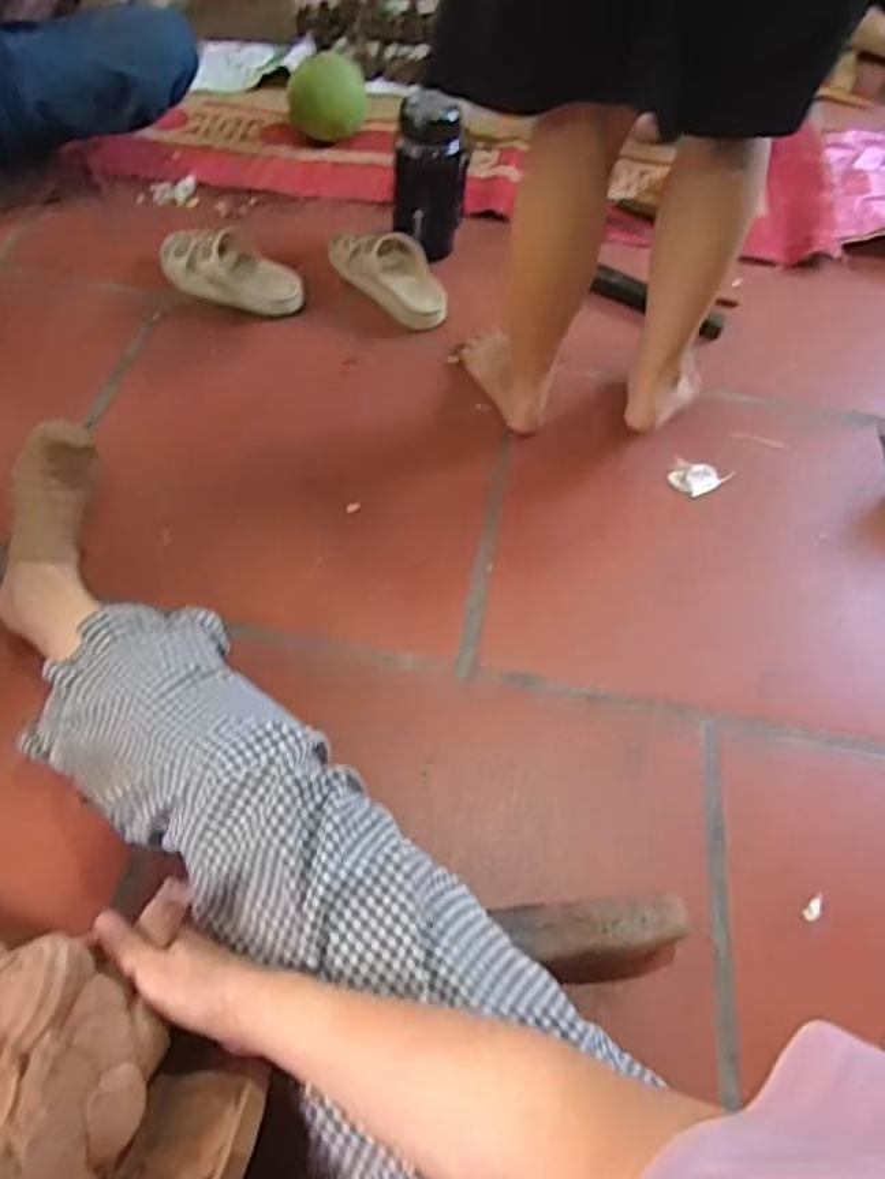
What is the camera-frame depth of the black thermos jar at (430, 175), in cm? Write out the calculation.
Edge pixels: (443, 96), (427, 260)
Actual size across the view ≈ 24.5 cm
Size in pixels = √((443 − 427)² + (260 − 96)²) = 165 px
Focal length ≈ 790 px
Depth = focal length × actual size / size in pixels = 790 × 24.5 / 165 = 117.3 cm
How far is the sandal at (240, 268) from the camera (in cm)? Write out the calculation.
Edge pixels: (159, 250), (305, 293)
Actual size across the view ≈ 22.2 cm
Size in pixels = √((305 − 159)² + (293 − 250)²) = 152 px
Depth = focal length × actual size / size in pixels = 790 × 22.2 / 152 = 115.4 cm
